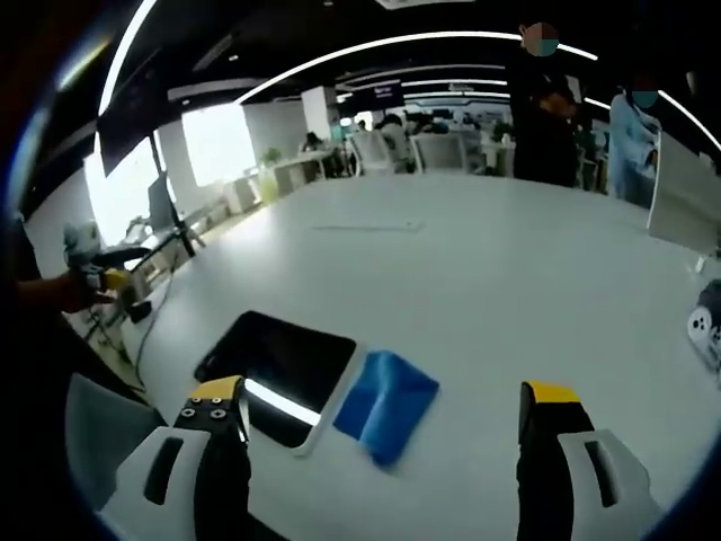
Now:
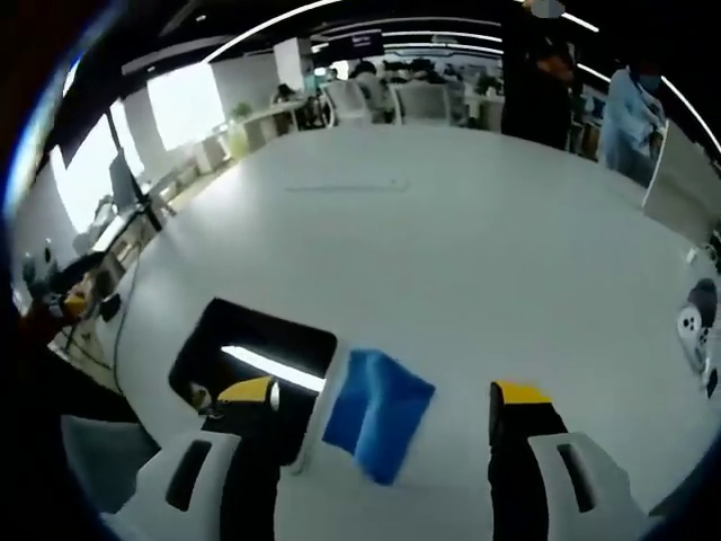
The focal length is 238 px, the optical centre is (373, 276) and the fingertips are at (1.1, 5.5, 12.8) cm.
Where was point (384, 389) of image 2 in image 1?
[392, 380]
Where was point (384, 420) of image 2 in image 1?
[390, 406]
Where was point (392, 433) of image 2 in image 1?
[397, 418]
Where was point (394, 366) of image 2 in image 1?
[403, 364]
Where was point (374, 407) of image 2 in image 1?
[382, 394]
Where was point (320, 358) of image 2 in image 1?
[339, 360]
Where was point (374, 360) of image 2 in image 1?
[385, 359]
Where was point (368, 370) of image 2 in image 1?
[380, 367]
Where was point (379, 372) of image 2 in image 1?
[389, 367]
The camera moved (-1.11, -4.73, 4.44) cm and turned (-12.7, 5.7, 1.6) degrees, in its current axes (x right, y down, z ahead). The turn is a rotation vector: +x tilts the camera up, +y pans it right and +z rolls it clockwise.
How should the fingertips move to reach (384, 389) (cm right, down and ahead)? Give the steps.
Same point in image 1: (392, 380)
Lens distortion: small
With the camera's turn undone = (392, 380) rotated by (12.7, -5.7, -1.6) degrees = (370, 321)
Disparity in y = 321 - 389 = -68 px
Pixels from centre = 321 - 276 = 45 px
Depth = (focal length * move down - pixels from centre * move ahead) / disparity = (238 * (-4.73) - 45 * 4.44) / (-68) = (-1125.74 - 199.8) / (-68) = -1325.54 / (-68) = 19.5 cm
Right of the camera ≈ 1.0 cm
Down from the camera ≈ 10.0 cm
Offset = (right, down, depth) - fingertips = (1.0, 10.0, 19.5) - (1.1, 5.5, 12.8) = (-0.1, 4.5, 6.7) cm
Would the fingertips close on that exact spot? no
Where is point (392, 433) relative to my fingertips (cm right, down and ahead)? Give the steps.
Same point in image 1: (397, 418)
Lens distortion: too large to triangulate
Depth ≈ 16.9 cm
Right of the camera ≈ 1.6 cm
Down from the camera ≈ 13.3 cm
Offset = (right, down, depth) - fingertips = (1.6, 13.3, 16.9) - (1.1, 5.5, 12.8) = (0.5, 7.8, 4.1) cm
Would the fingertips close on that exact spot? no
